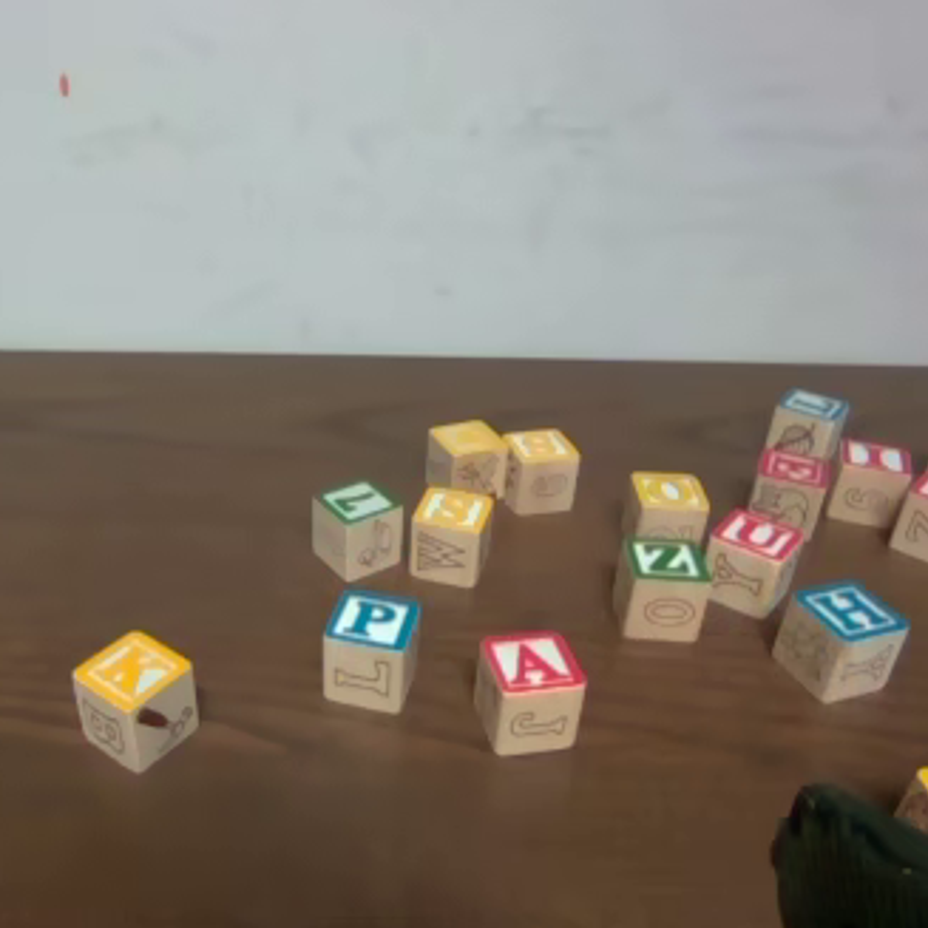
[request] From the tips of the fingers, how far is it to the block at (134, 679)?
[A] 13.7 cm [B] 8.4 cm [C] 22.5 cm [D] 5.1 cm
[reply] C
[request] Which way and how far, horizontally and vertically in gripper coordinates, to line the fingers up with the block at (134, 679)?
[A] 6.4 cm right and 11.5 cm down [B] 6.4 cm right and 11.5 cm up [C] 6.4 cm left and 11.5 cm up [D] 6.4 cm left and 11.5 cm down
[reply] D
